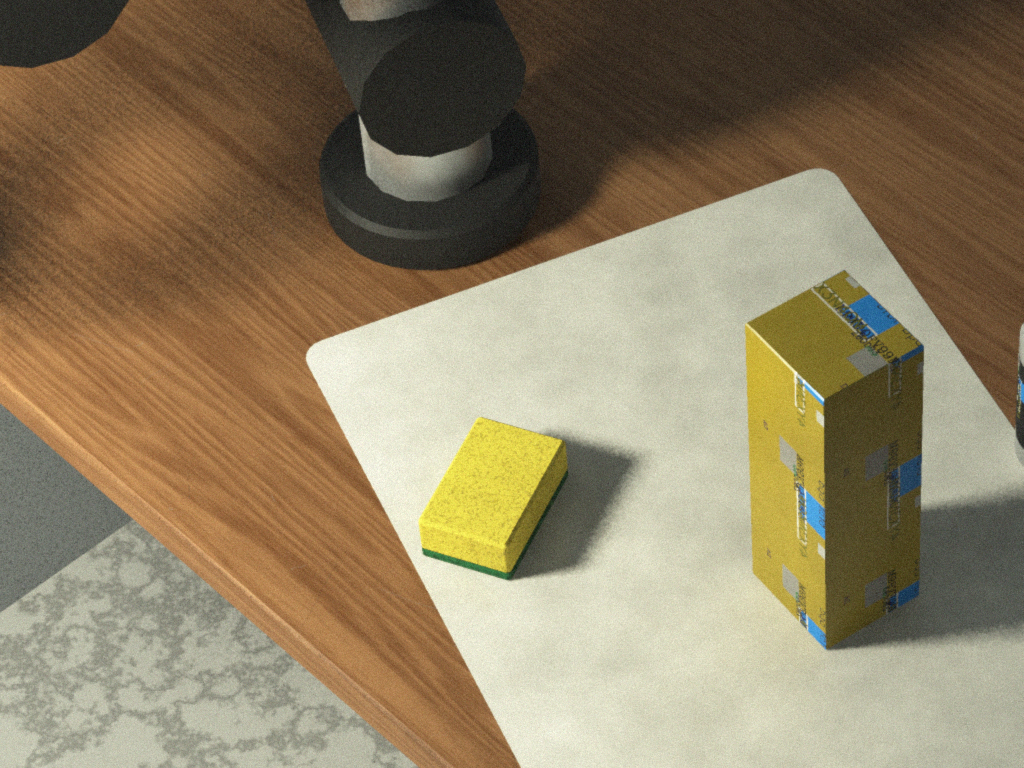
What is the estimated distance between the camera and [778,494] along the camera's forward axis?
206.4cm

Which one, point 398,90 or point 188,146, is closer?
point 398,90

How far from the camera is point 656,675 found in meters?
2.107

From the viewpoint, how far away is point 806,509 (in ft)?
6.694

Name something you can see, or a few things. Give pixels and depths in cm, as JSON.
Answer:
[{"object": "box", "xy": [835, 457], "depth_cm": 199.4}]

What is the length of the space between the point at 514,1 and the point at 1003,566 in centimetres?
57.4

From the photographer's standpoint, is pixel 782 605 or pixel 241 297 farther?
pixel 241 297

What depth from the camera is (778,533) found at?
6.858 feet

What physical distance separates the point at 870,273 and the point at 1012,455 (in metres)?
0.169

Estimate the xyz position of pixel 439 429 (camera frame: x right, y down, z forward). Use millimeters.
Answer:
(-43, 27, 2242)

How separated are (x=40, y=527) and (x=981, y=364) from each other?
1.005 meters

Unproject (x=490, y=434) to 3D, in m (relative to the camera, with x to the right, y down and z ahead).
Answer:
(-0.013, 0.030, 2.194)

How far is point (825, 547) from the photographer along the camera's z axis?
6.703ft

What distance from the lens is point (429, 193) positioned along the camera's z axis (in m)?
2.317

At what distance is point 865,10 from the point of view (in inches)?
97.00

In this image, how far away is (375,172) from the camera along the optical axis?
2.326 metres

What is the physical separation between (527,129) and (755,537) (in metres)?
0.366
